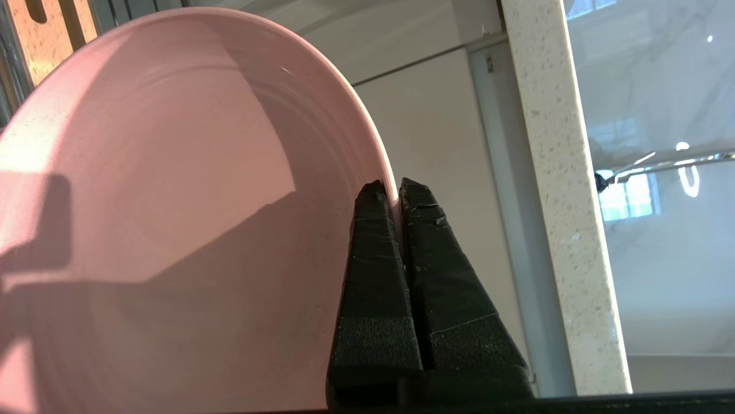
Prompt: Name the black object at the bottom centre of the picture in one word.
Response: gripper

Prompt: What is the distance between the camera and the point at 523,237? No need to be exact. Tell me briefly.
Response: The distance from the camera to the point at 523,237 is 0.32 m.

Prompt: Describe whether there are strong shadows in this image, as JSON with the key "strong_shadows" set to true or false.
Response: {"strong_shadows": true}

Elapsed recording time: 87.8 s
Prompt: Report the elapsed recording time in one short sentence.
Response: The elapsed recording time is 87.8 s.

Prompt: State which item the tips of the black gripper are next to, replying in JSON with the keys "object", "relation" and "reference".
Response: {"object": "black gripper tips", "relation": "next to", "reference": "rim of the pink plate"}

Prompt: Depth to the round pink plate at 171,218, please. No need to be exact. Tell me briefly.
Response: The z-distance from the camera to the round pink plate at 171,218 is 0.19 m.

